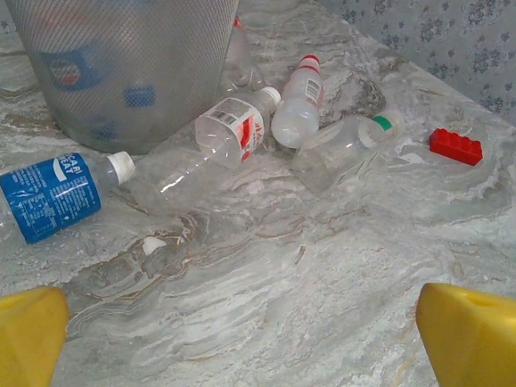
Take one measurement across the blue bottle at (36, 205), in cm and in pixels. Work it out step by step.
Physical size ≈ 6.3 cm
Edge pixels: (24, 167), (46, 237)
Size in the image = √((46 − 24)² + (237 − 167)²) = 73 px
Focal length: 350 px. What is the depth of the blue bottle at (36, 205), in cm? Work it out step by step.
Depth = focal length × physical size / size in the image = 350 × 6.3 / 73 = 30.2 cm
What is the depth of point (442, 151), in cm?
48.7
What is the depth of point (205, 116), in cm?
38.2
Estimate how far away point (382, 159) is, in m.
0.466
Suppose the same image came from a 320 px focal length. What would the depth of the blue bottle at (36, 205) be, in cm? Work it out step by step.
Depth = focal length × physical size / size in the image = 320 × 6.3 / 73 = 27.6 cm
